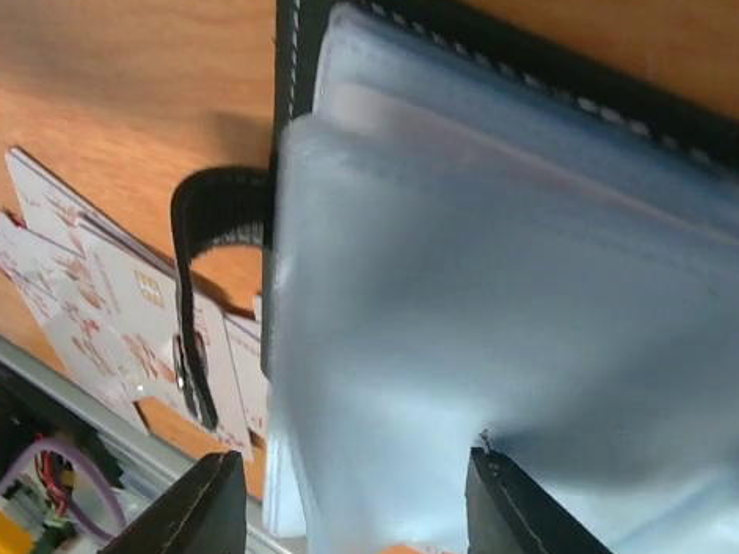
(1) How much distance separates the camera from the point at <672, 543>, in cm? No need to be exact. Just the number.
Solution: 9
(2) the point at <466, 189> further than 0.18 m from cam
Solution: No
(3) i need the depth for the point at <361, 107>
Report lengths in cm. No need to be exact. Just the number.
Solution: 8
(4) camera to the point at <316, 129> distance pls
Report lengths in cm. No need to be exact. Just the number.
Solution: 8
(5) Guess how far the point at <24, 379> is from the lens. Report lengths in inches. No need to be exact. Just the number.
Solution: 15
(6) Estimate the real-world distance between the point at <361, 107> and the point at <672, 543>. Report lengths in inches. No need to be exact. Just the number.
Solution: 3
